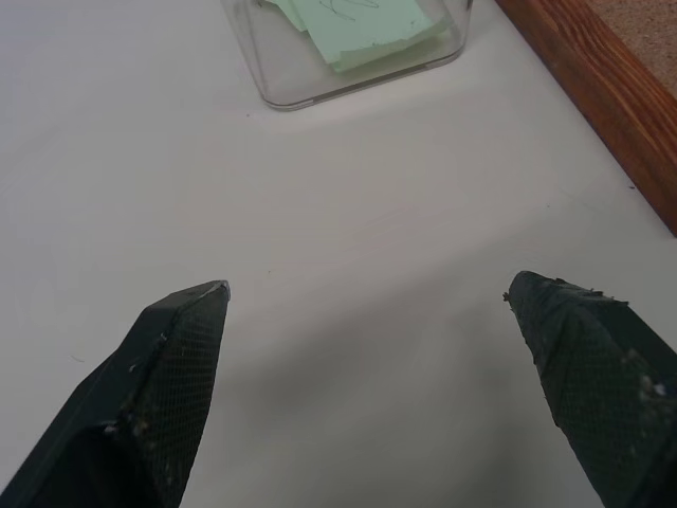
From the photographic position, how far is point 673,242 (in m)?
0.136

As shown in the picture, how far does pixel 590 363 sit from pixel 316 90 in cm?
15.5

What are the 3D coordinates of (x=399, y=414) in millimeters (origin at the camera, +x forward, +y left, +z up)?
(107, -16, -41)

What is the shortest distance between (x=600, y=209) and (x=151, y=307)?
0.146 metres

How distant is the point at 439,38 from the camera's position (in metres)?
0.188

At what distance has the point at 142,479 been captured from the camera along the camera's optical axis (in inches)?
2.39

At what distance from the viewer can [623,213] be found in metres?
0.143

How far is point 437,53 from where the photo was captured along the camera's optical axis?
0.185 m

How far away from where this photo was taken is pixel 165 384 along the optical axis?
0.066 m

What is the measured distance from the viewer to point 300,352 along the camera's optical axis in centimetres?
12.1

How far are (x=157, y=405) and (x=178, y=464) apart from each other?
0.013 metres

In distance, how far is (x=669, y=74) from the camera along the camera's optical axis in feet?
0.503

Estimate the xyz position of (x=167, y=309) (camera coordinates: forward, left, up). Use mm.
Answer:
(76, 31, -10)

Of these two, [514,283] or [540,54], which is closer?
[514,283]

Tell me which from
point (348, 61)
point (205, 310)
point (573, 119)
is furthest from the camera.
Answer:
point (348, 61)

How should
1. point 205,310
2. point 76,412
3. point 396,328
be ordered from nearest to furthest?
point 76,412 < point 205,310 < point 396,328

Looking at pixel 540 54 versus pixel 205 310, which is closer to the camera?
pixel 205 310

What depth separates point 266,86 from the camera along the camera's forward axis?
0.187m

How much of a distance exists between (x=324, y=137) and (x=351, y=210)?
4.0 cm

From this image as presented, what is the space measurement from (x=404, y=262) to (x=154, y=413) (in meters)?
0.093

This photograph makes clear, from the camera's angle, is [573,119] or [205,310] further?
[573,119]

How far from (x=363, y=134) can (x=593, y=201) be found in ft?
0.292

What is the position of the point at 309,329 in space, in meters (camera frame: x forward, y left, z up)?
(0.127, 0.009, -0.022)
